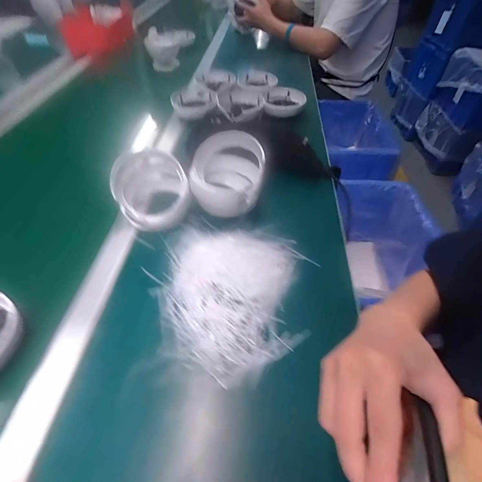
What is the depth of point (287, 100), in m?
0.709
